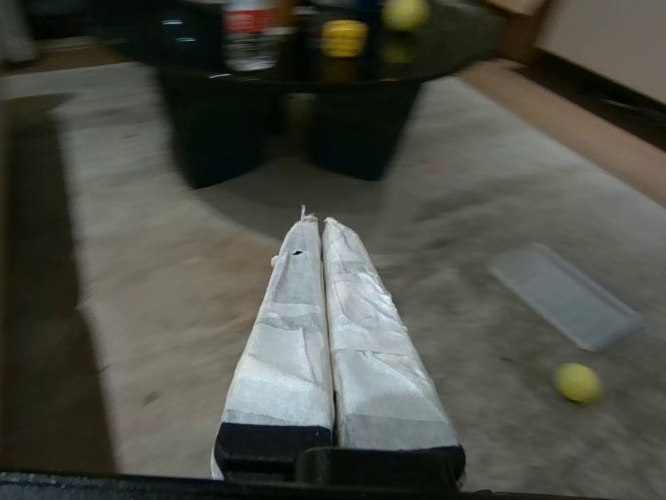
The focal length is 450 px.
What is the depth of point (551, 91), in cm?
177.6
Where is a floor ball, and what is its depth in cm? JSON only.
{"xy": [577, 383], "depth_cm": 78.5}
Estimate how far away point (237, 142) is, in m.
1.168
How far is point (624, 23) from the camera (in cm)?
154.4
